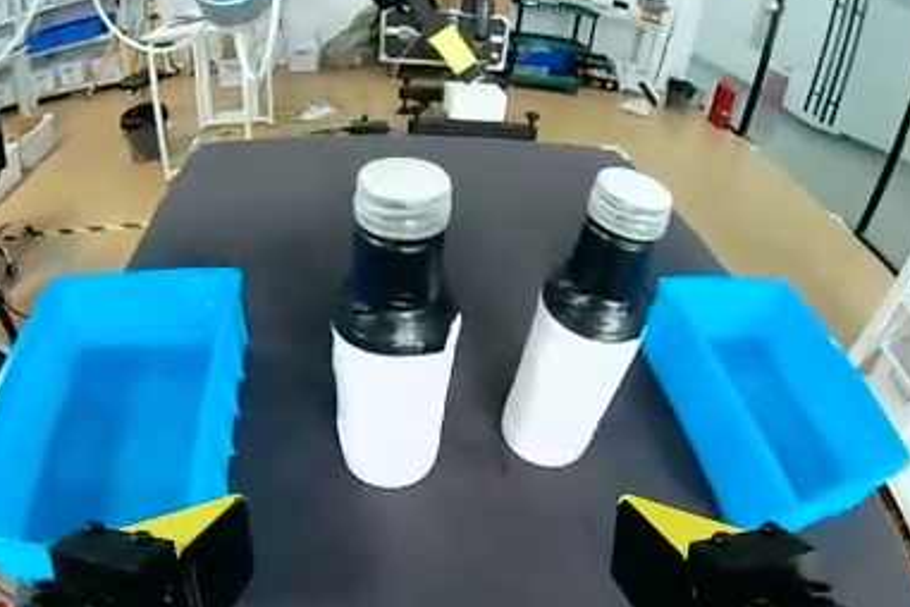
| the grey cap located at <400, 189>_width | 3.8 cm |
